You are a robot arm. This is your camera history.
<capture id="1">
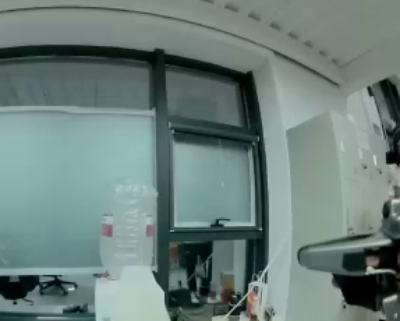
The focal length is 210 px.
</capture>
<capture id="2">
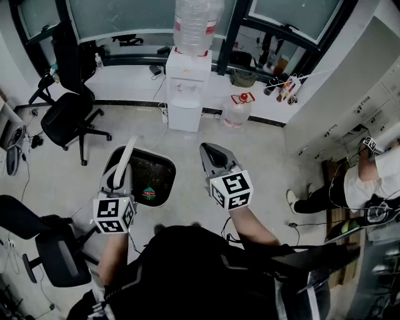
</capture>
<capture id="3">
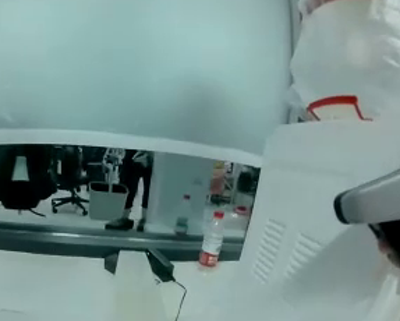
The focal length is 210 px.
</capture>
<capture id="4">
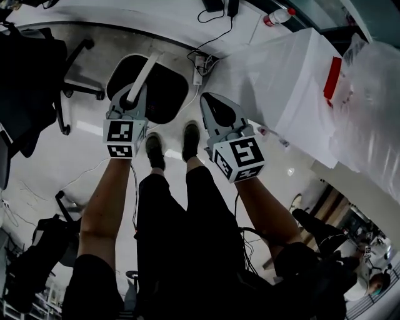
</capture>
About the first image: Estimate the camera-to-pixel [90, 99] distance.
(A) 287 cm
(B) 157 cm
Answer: B
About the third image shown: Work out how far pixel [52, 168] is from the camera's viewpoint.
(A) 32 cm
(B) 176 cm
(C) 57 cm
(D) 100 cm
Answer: D
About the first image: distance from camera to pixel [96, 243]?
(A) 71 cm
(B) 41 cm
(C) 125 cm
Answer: C
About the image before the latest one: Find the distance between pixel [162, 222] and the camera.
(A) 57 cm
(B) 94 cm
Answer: B
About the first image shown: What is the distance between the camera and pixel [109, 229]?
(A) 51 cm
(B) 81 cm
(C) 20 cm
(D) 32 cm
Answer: B
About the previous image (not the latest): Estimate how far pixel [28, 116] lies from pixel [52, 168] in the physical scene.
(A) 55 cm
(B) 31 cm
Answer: A
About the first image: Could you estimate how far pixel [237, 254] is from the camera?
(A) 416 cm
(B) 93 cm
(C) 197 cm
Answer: C
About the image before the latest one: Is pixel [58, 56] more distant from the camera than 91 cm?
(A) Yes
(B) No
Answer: B
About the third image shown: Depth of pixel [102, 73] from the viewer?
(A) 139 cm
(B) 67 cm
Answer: B
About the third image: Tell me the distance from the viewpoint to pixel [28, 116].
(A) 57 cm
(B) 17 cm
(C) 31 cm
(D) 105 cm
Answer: A
